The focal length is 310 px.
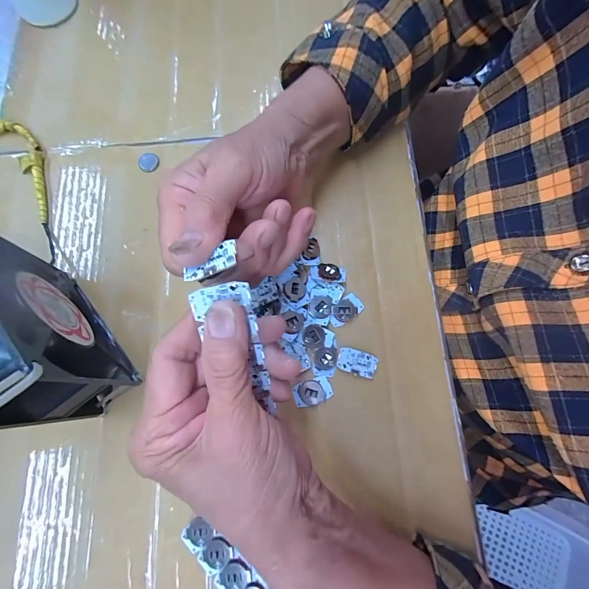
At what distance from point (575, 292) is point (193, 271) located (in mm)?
234

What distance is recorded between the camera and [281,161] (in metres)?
0.187

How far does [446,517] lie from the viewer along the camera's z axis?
0.725 ft

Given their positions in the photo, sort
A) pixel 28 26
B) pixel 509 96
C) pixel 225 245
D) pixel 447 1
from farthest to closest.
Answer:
pixel 28 26 → pixel 447 1 → pixel 509 96 → pixel 225 245

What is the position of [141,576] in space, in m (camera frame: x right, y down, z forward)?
(-0.108, 0.199, 0.216)

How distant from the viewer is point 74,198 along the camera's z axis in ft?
0.951

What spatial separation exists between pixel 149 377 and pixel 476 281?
22.0 centimetres

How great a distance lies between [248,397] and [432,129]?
1.630 ft

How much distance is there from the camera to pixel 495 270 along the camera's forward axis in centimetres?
20.8

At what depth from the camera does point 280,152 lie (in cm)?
18.7

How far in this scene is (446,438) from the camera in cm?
26.7

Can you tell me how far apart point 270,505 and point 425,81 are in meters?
0.332

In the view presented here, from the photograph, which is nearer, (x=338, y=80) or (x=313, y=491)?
(x=313, y=491)

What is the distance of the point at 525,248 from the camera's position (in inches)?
8.08

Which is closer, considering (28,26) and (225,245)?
(225,245)

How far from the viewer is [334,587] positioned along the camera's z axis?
145 millimetres

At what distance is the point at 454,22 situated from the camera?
24.1 centimetres

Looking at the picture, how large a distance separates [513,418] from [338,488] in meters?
0.141

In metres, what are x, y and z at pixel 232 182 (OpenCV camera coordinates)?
(-0.033, -0.060, 0.163)

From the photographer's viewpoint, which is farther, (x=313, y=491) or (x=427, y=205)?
(x=427, y=205)

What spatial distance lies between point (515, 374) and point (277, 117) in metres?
0.258

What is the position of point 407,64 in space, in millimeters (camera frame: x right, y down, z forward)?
(88, -181, 240)

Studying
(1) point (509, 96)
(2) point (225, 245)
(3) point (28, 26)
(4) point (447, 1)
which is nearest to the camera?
(2) point (225, 245)
